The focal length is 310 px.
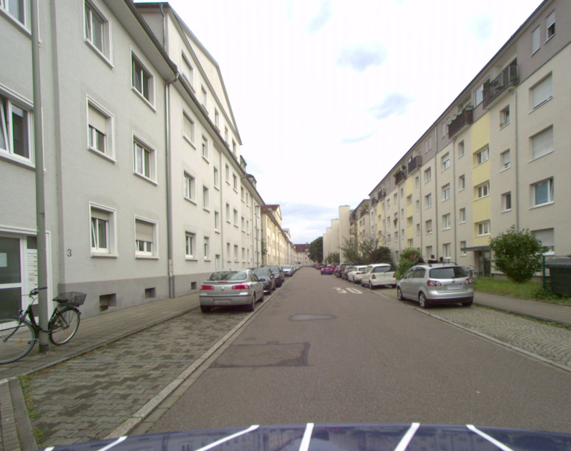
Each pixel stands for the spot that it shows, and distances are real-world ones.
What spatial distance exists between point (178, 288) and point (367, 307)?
8.70 meters

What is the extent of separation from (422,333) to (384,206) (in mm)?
47200

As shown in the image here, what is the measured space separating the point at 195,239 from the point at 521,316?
15.3 meters

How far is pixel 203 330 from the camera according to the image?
7973 millimetres

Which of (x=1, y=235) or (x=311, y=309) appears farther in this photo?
(x=311, y=309)

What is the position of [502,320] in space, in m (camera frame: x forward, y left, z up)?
(8.25, -6.30, -2.72)

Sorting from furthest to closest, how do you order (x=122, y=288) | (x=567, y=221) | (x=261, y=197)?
(x=261, y=197), (x=567, y=221), (x=122, y=288)

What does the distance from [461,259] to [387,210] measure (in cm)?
2454

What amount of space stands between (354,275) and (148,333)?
19.1 metres

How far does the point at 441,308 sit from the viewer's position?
35.2 ft

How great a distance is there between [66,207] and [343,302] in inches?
393

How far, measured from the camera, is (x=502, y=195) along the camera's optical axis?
2005 centimetres

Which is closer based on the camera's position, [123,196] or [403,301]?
[123,196]

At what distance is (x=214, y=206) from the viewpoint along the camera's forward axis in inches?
850

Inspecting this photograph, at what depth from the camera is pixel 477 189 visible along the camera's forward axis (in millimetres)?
23514

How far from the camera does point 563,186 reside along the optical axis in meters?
15.1

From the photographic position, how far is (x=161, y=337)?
7330 millimetres

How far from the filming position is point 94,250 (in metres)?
10.0

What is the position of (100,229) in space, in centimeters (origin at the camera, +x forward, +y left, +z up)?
(1069, 593, -19)

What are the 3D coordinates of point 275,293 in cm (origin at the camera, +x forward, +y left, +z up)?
(1774, 54, -396)

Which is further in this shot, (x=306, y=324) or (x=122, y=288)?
(x=122, y=288)

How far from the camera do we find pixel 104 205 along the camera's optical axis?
10.4m

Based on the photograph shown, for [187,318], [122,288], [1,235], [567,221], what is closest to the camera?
[1,235]
